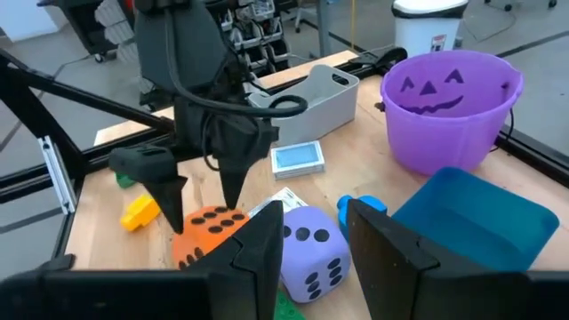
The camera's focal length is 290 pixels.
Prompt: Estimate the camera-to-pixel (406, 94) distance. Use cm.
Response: about 49.6 cm

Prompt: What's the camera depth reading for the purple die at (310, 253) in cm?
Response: about 30.0 cm

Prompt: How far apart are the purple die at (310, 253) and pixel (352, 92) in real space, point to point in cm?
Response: about 35.1 cm

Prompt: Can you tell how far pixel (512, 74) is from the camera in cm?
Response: about 38.6 cm

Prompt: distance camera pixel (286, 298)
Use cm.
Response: about 32.9 cm

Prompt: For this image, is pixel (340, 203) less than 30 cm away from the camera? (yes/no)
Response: no

